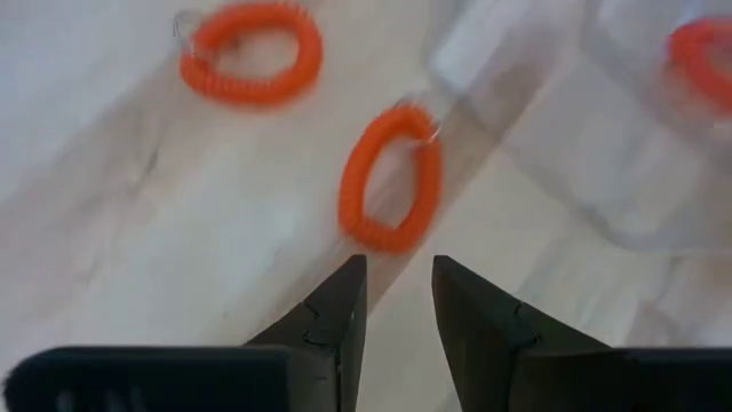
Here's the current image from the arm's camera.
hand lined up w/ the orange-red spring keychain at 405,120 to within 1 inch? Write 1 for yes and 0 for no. 0
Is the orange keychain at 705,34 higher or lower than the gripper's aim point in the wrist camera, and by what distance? 3.0 inches up
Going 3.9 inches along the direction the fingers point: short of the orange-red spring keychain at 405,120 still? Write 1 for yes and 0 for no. 0
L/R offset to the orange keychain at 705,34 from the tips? 6.4 inches right
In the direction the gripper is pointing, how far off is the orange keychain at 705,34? 4.4 inches
